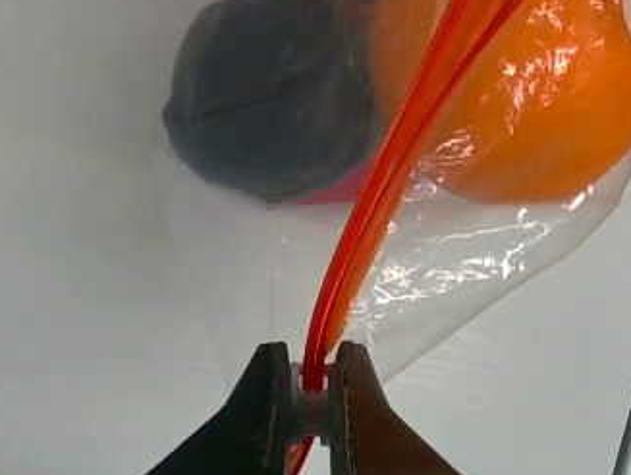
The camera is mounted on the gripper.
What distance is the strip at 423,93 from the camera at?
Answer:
About 5.4 in.
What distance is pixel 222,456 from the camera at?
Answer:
About 3.5 in.
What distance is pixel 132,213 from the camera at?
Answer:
About 12.8 in.
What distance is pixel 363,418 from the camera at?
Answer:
About 4.0 in.
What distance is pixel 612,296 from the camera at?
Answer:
About 14.3 in.
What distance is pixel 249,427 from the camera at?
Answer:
About 3.9 in.
